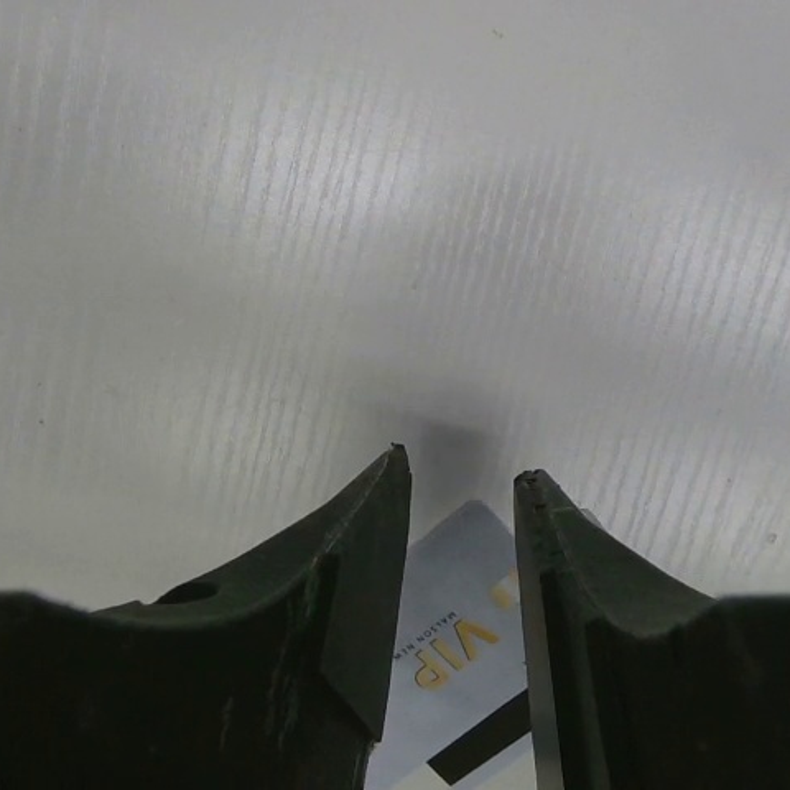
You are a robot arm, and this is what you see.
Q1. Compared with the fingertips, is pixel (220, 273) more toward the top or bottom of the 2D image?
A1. Top

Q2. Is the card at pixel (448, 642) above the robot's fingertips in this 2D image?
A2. No

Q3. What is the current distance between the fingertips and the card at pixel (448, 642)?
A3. Approx. 2.3 in

